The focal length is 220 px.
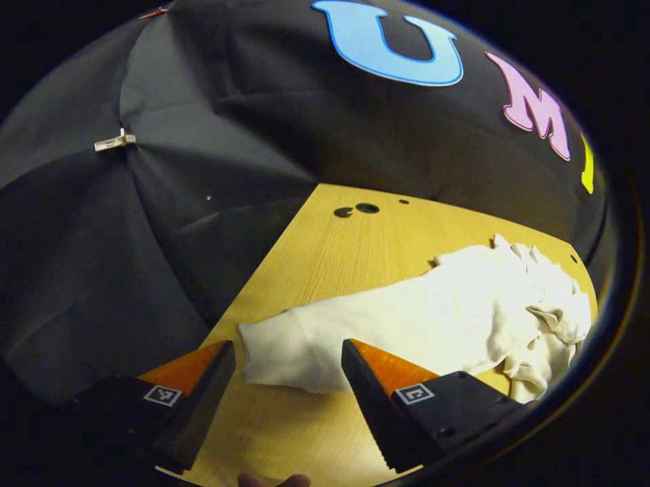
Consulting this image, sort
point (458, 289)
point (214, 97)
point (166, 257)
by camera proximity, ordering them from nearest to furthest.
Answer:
point (458, 289)
point (214, 97)
point (166, 257)

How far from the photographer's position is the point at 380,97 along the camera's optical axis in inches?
13.69

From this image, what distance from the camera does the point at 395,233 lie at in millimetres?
390

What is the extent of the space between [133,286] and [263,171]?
44.8cm

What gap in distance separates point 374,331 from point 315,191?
0.435 m

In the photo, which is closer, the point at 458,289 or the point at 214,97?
the point at 458,289

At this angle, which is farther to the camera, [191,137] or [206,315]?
[206,315]

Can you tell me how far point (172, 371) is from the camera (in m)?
0.073

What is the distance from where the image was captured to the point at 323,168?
0.523 meters

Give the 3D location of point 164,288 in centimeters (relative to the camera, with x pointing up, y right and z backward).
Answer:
(-12.8, -39.0, -41.5)

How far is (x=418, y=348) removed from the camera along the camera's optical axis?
18.7 centimetres

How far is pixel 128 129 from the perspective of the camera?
25.3cm

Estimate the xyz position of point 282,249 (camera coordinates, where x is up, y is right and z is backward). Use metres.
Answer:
(-0.011, -0.063, -0.322)

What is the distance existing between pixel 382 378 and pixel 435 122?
521mm

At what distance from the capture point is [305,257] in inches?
12.24

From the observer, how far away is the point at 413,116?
369 millimetres

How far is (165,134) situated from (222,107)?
0.490ft
